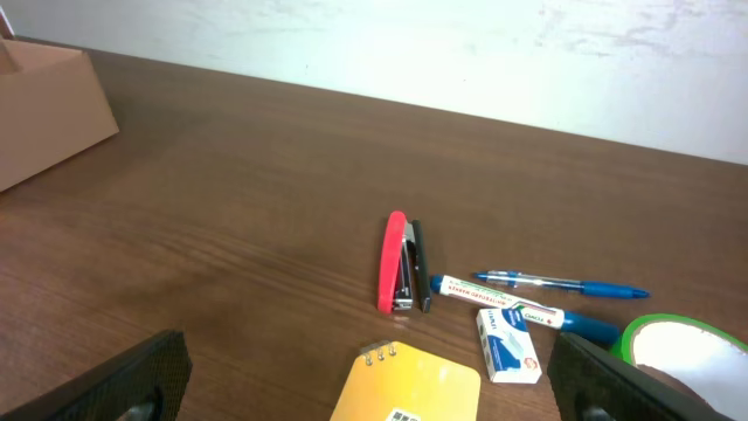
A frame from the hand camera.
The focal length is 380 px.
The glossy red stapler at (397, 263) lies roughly 21.6 cm from the fingertips.
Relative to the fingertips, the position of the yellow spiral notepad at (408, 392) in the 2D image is lower.
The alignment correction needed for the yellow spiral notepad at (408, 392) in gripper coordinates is 2.3 cm right and 12.7 cm down.
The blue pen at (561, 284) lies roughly 27.5 cm from the fingertips.
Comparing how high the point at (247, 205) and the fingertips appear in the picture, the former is higher.
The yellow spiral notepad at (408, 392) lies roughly 15.9 cm from the fingertips.
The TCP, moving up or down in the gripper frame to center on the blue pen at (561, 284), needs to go 11.8 cm down.
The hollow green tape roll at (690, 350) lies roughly 26.1 cm from the fingertips.
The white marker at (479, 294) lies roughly 22.0 cm from the fingertips.
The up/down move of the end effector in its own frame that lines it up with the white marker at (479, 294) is 11.2 cm down.
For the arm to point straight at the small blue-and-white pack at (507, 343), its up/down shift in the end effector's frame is 11.9 cm down.
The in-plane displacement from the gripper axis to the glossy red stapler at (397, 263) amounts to 2.1 cm right and 9.7 cm down.
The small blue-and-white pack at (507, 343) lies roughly 19.7 cm from the fingertips.
